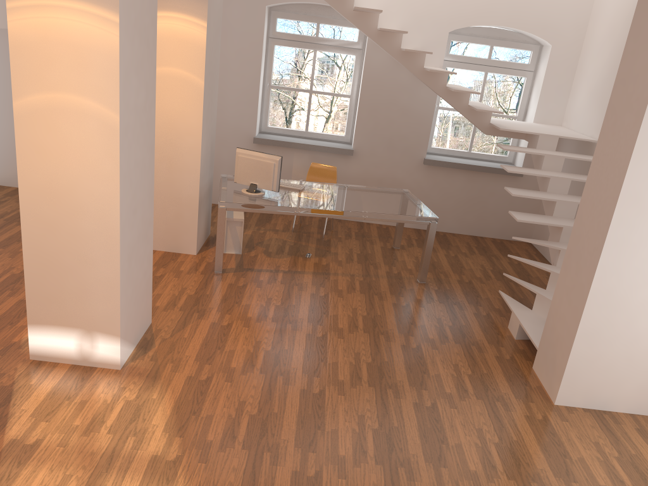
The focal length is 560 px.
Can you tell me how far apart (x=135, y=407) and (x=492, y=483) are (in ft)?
7.34

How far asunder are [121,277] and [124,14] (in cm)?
163

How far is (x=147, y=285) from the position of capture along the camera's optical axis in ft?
14.2

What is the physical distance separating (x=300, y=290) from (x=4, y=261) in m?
2.82

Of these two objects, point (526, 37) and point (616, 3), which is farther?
point (526, 37)

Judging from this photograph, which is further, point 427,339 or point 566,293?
point 427,339

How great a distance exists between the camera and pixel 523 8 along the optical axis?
22.6ft

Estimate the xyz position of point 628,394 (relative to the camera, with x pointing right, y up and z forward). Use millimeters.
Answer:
(2232, -1113, 4120)

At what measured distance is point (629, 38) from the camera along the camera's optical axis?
12.2 ft

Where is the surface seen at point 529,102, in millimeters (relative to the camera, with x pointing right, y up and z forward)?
(2770, 1893, 7546)

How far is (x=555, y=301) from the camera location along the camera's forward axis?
4.35 m

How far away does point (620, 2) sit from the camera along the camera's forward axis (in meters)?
6.19

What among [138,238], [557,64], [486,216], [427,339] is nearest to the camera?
[138,238]

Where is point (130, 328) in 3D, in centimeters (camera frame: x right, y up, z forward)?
(-139, -61, 404)

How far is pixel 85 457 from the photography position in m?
3.12

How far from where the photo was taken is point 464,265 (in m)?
6.72

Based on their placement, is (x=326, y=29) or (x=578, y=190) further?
(x=326, y=29)

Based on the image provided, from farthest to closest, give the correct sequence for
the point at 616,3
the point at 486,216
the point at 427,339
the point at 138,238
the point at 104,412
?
1. the point at 486,216
2. the point at 616,3
3. the point at 427,339
4. the point at 138,238
5. the point at 104,412

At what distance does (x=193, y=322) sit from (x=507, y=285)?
3.54 metres

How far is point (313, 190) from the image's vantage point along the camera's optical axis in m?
6.22

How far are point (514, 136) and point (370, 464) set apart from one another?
473 cm

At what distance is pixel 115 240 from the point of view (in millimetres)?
3588

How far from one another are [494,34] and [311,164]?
2938 mm
